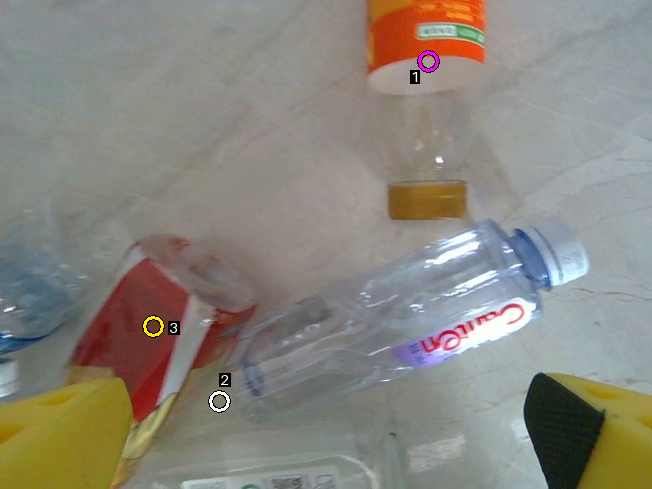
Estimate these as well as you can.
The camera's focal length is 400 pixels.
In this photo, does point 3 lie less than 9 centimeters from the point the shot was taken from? No
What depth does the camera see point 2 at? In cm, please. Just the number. 26
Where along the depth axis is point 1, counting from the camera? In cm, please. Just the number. 18
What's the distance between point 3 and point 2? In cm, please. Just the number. 9
